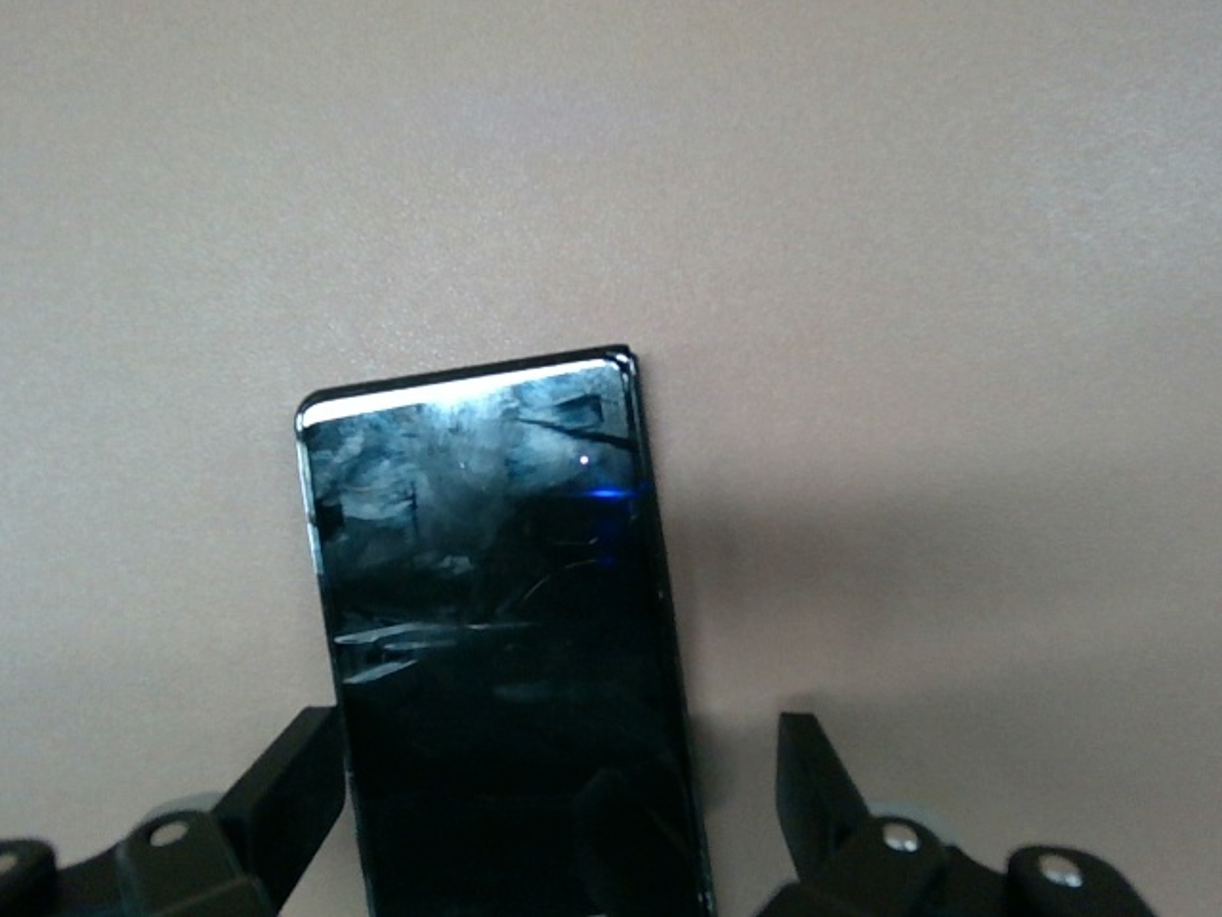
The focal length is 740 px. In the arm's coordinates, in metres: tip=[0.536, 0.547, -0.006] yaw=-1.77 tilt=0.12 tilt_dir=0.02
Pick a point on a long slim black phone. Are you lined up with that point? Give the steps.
Long slim black phone: pixel (501, 631)
Spot straight below the gripper: (567, 730)
Gap right in the image: about -0.012 m
Gap up in the image: about 0.025 m
Image right, in the arm's axes = (cos(yaw), sin(yaw)) = (cos(-1.77), sin(-1.77)) = (-0.198, -0.980)
Image up, in the arm's axes = (-sin(yaw), cos(yaw)) = (0.980, -0.198)
Move = gap right * image right + gap up * image up = -0.012 * (-0.198, -0.980) + 0.025 * (0.980, -0.198) = (0.027, 0.007) m
New position = tip + move = (0.536, 0.547) + (0.027, 0.007) = (0.563, 0.554) m
Distance to move = sqrt(0.027^2 + 0.007^2) = 0.028 m
Lined up (within 0.02 m)? 0.028 >= 0.02, so no
